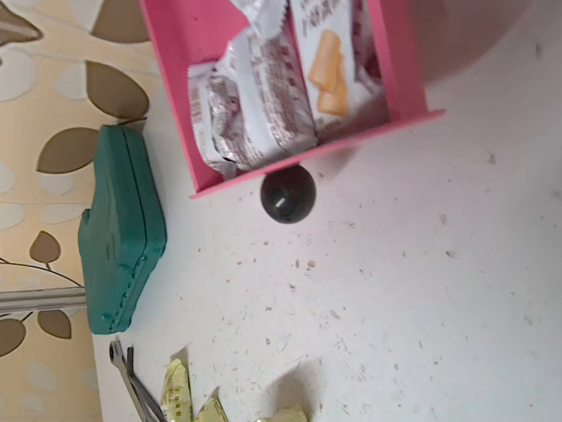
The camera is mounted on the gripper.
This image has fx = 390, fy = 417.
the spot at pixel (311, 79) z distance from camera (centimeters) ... 18
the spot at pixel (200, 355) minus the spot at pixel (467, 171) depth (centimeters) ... 19
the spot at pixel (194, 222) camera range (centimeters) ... 40
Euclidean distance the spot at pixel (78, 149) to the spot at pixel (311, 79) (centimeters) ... 50
